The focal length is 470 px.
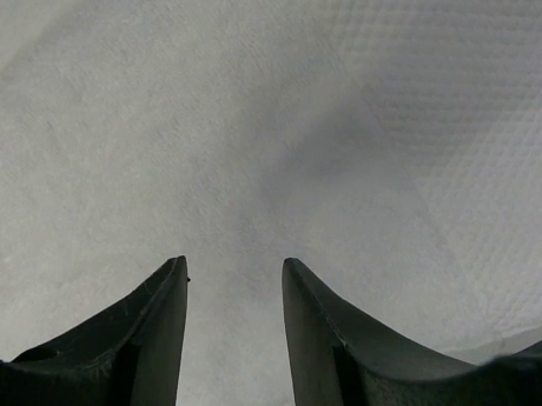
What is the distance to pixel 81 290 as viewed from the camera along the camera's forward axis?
22.5cm

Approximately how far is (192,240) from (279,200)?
0.044m

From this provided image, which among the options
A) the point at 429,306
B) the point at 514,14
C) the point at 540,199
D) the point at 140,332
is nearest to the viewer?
the point at 140,332

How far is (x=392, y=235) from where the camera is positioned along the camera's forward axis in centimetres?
20.1

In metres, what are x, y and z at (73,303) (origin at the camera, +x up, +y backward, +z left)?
(-0.051, -0.228, 0.101)

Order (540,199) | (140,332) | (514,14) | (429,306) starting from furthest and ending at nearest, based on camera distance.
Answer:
(429,306)
(540,199)
(514,14)
(140,332)

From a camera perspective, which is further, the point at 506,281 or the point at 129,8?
the point at 506,281

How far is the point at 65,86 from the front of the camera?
7.18 inches

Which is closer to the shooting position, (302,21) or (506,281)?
(302,21)

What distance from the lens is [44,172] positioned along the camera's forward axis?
19.9cm

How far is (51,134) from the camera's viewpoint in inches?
7.53

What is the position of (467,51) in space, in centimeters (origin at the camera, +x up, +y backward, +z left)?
(5.3, -16.8, -6.9)

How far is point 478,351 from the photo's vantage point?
0.223 m

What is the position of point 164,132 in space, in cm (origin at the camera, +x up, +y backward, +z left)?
(2.9, -18.8, 4.4)

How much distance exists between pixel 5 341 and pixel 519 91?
27.3 cm

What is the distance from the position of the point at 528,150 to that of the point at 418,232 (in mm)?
51

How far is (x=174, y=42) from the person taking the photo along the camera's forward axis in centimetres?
17.3

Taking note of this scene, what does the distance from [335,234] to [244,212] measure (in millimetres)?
40

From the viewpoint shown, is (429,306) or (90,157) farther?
(429,306)

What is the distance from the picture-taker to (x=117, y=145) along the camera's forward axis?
0.191m

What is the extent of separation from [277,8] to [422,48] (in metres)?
0.053

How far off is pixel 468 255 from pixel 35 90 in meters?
0.194

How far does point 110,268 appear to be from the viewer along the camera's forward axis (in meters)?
0.218
